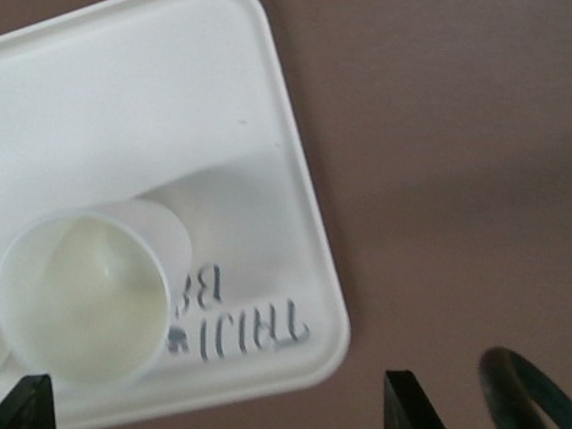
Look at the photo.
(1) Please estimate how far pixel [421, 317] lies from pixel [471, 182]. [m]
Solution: 0.076
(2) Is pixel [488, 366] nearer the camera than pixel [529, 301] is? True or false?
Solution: True
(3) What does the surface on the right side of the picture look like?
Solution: It is a plain, smooth brown surface.
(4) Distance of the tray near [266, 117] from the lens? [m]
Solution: 0.286
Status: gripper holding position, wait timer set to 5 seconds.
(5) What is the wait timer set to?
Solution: 5 seconds
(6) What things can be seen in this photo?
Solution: There is a white cup with pale liquid in it, a white tray with dark lettering, a dark curved object, and dark gripper tips at the bottom edge.
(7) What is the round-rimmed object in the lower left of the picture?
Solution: It is a white cup with a pale liquid inside.
